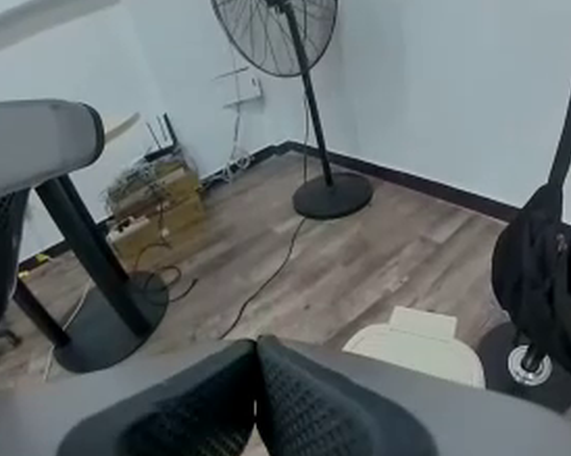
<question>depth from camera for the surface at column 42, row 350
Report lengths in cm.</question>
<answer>About 118.3 centimeters from the camera.</answer>
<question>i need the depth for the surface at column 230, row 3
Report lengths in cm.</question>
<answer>Roughly 117.1 centimeters.</answer>
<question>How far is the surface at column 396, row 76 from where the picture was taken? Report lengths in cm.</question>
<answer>Around 125.5 centimeters.</answer>
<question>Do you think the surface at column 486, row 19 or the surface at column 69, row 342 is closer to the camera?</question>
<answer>The nearer one is the surface at column 486, row 19.</answer>
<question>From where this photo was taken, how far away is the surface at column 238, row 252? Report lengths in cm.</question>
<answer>The depth is 149.7 centimeters.</answer>
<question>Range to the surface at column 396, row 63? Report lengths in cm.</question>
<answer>I'd estimate 122.0 centimeters.</answer>
